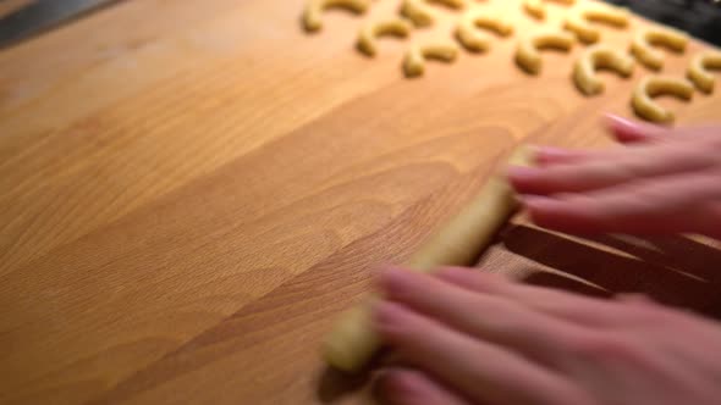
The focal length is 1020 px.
Of the point at <594, 138> and the dough log located at <430, 256>, the one in front from the camera's view is the dough log located at <430, 256>.
Of the point at <682, 162> and the point at <164, 104>, nearest the camera position is the point at <682, 162>.
The point at <125, 222> sits 54.4 centimetres from the camera.
